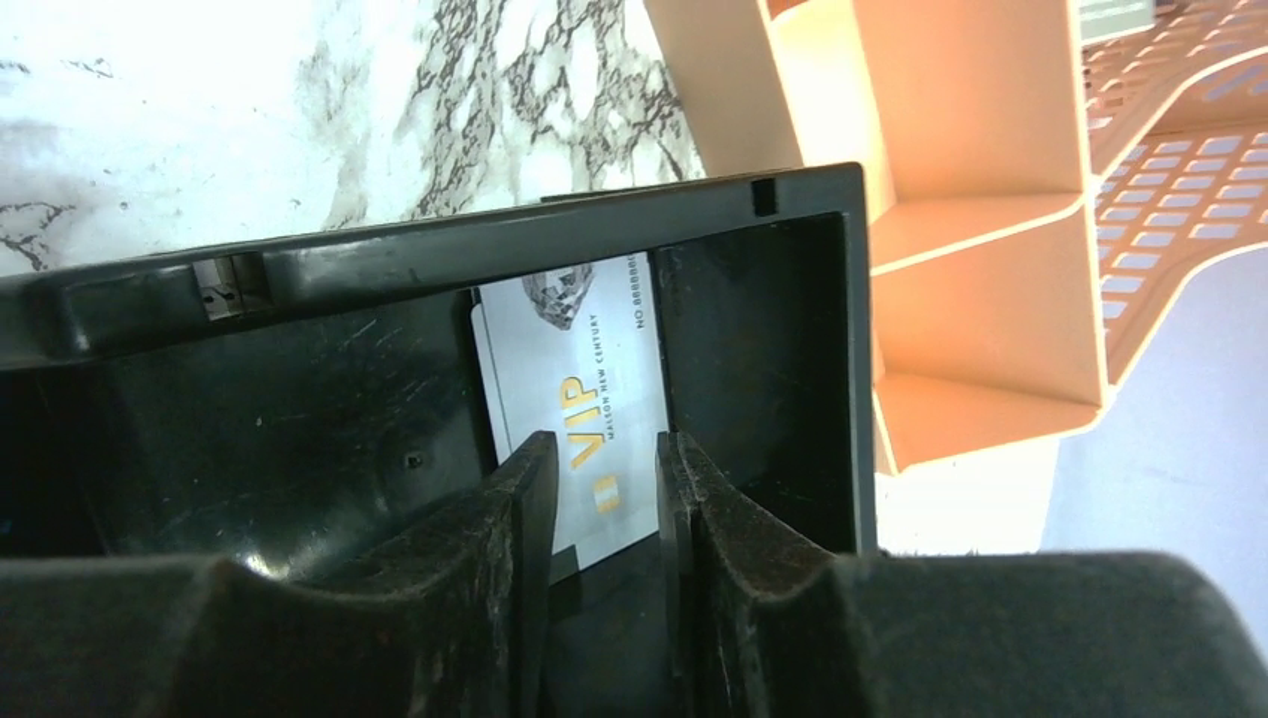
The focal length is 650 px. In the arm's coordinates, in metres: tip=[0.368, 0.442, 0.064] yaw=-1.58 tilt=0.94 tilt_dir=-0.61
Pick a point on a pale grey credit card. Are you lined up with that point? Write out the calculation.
Pale grey credit card: at (565, 320)
Spot straight below the gripper: (528, 414)
Error right in the picture ≈ 0.013 m
Error up in the picture ≈ 0.025 m
Picture right, in the arm's axes = (cos(yaw), sin(yaw)) = (cos(-1.58), sin(-1.58)) = (-0.009, -1.000)
Picture up, in the arm's axes = (-sin(yaw), cos(yaw)) = (1.000, -0.009)
Move = error right × picture right + error up × picture up = 0.013 × (-0.009, -1.000) + 0.025 × (1.000, -0.009) = (0.025, -0.013) m
Target = tip + move = (0.368, 0.442) + (0.025, -0.013) = (0.393, 0.429) m
Distance to move = √(0.025² + (-0.013)²) = 0.028 m
Lined up (within 0.02 m)? 0.028 ≥ 0.02, so no
